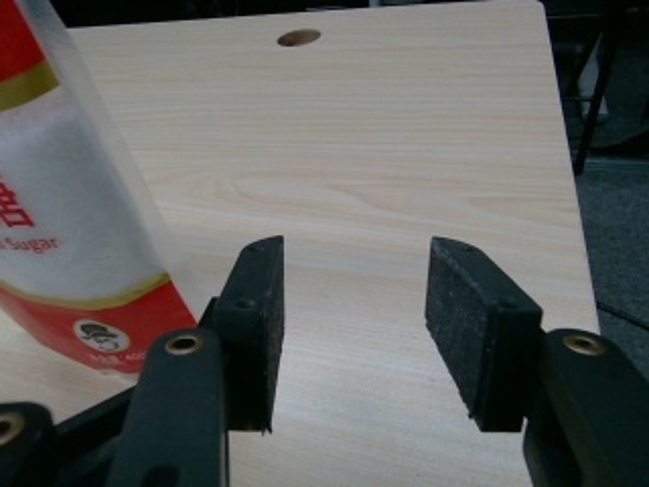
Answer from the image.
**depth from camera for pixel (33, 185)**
Around 125 mm.

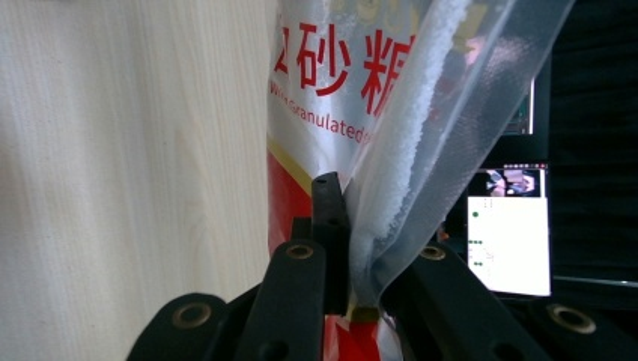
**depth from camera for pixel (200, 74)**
Around 284 mm.

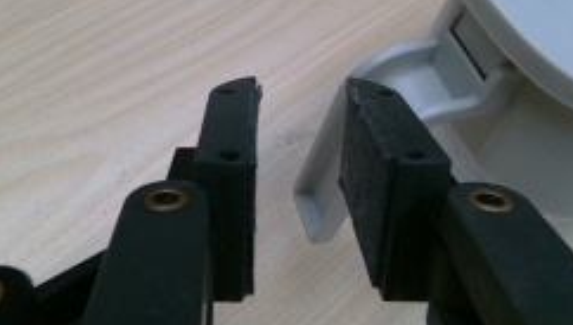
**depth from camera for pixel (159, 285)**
Around 60 mm.

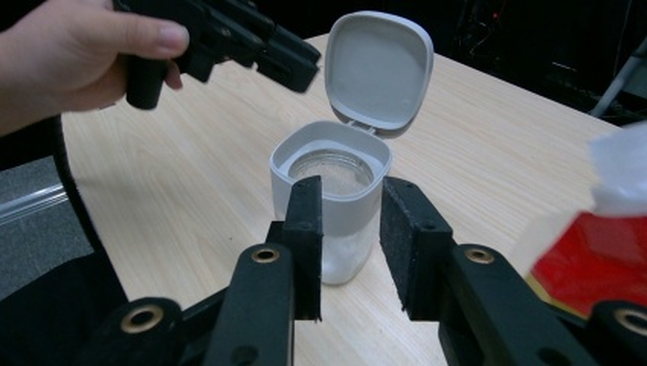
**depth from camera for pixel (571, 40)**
Around 1663 mm.

